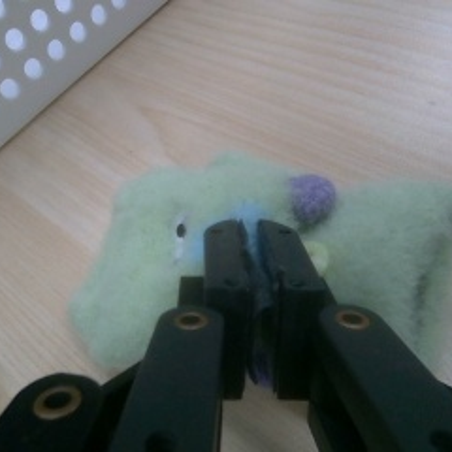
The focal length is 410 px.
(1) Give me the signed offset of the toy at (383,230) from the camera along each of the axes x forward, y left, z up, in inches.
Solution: (4.6, -2.0, 0.0)
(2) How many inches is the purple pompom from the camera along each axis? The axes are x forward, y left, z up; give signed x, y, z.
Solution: (5.1, -1.3, 0.4)
